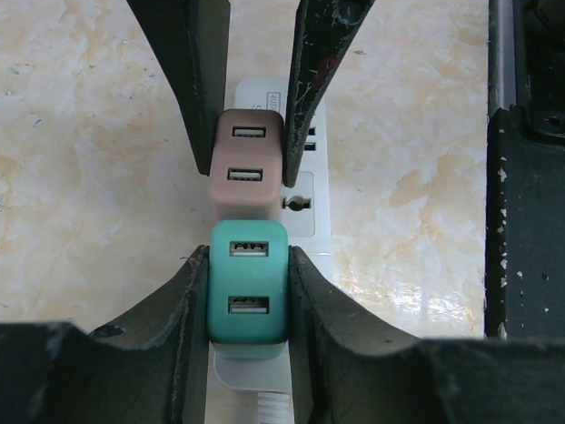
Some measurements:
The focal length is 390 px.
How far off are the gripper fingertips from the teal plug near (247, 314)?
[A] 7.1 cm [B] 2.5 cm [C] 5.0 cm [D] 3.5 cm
D
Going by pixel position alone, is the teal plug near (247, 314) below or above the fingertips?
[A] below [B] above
A
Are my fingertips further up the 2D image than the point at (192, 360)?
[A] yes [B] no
A
